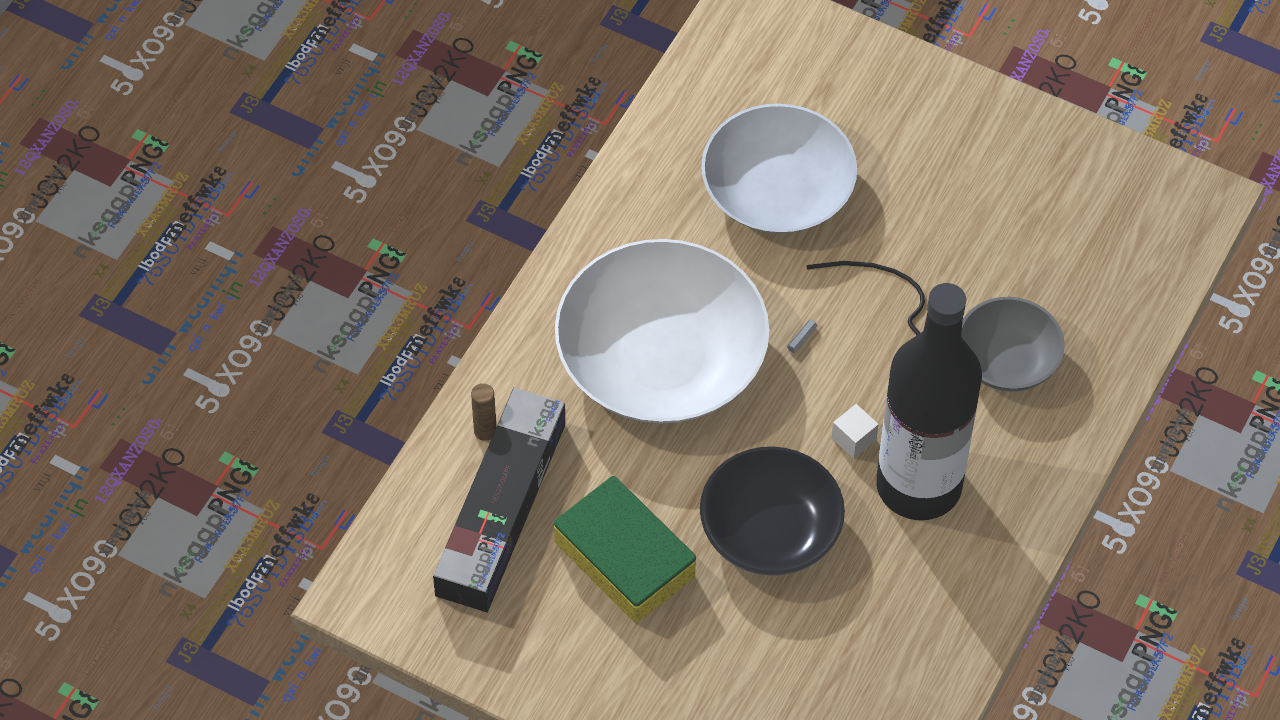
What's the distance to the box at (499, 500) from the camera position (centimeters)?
The camera is 290 cm from the box at (499, 500).
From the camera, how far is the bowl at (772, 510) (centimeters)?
It's roughly 294 cm from the lens.
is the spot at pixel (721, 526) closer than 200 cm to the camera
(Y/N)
N
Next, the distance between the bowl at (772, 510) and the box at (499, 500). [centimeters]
About 24 cm.
